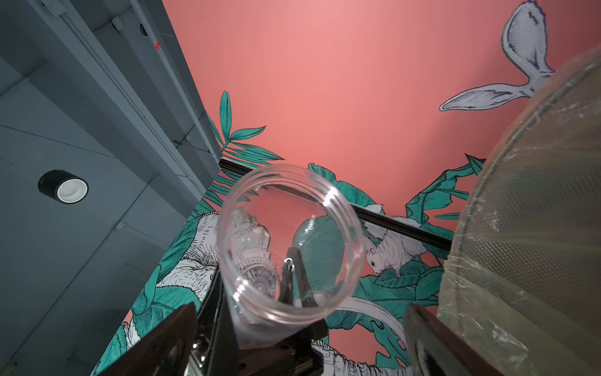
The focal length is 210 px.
Would you say the spot at pixel column 510, row 203 or the spot at pixel column 394, row 182 is farther from the camera?
the spot at pixel column 394, row 182
I'd like the distance from the camera to the spot at pixel column 200, row 67. [centimetres]
58.4 cm
Distance of the spot at pixel column 347, row 176 from camera < 130 cm?
yes
Okay, the spot at pixel column 288, row 117 versus the spot at pixel column 499, row 359: which one's closer to the camera?
the spot at pixel column 499, row 359
Work out how far the spot at pixel column 533, row 199 is from the camera's viewpoint. [centimetres]
20.7 cm
